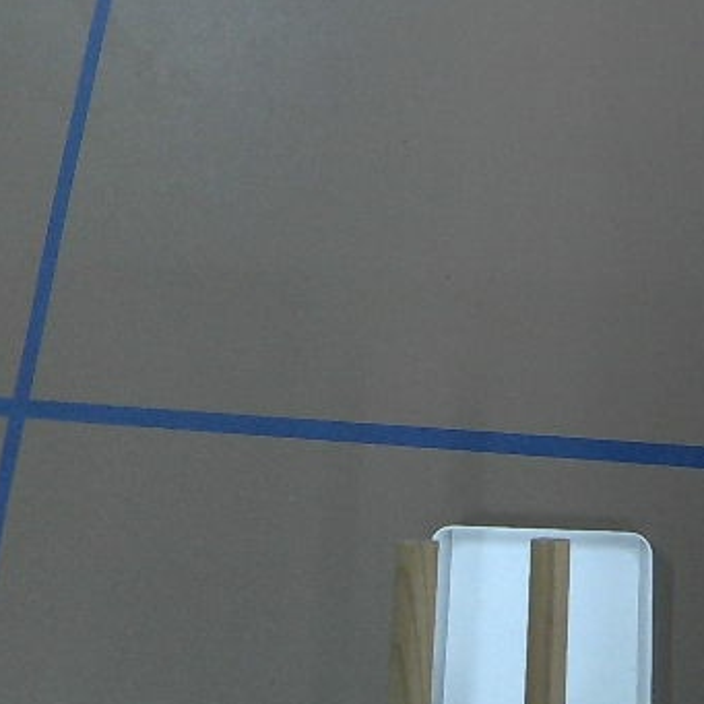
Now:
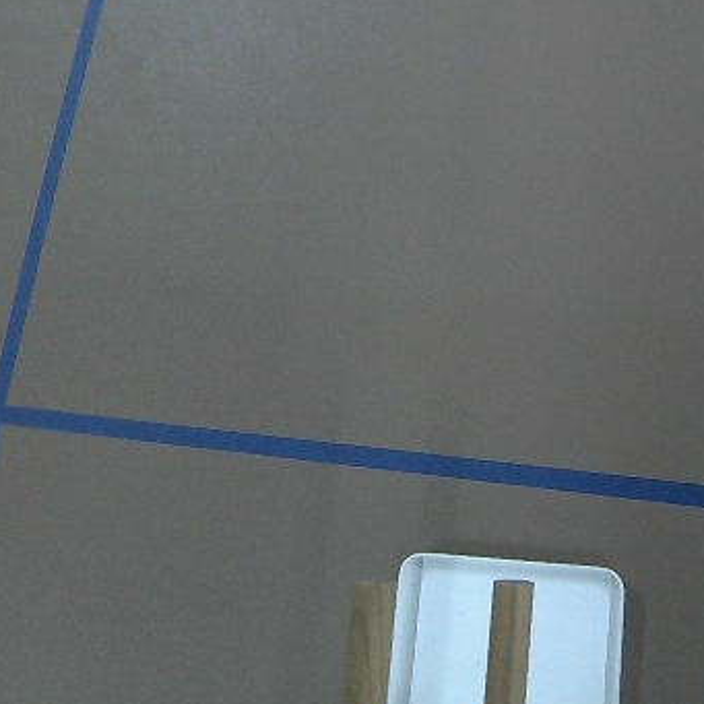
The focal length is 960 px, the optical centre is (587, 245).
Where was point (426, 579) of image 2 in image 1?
[456, 552]
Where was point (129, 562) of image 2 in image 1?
[159, 549]
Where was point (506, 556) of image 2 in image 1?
[535, 525]
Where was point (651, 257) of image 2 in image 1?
[665, 228]
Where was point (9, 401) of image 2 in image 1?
[33, 395]
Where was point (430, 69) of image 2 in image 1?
[439, 54]
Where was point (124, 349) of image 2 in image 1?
[146, 340]
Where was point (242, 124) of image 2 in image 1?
[255, 115]
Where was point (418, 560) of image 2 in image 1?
[448, 533]
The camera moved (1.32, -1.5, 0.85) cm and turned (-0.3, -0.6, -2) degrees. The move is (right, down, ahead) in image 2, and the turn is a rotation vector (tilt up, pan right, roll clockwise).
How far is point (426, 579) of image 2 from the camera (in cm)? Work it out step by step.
Match in image 1: (456, 552)
Lens distortion: small
With the camera's turn undone = (456, 552) rotated by (0.3, 0.6, 2) degrees = (456, 541)
Shift in y = 541 - 579 = -38 px
Pixels from centre = 541 - 245 = 296 px
Depth = (focal length × move down - pixels from centre × move ahead) / shift = (960 × (-1.5) - 296 × 0.85) / (-38) = (-1440 - 251.6) / (-38) = -1691.6 / (-38) = 44.5 cm
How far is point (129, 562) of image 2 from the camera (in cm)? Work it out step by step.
Match in image 1: (159, 549)
Lens distortion: small
With the camera's turn undone = (159, 549) rotated by (0.3, 0.6, 2) degrees = (161, 527)
Shift in y = 527 - 562 = -35 px
Pixels from centre = 527 - 245 = 282 px
Depth = (focal length × move down - pixels from centre × move ahead) / shift = (960 × (-1.5) - 282 × 0.85) / (-35) = (-1440 - 239.7) / (-35) = -1679.7 / (-35) = 48.0 cm
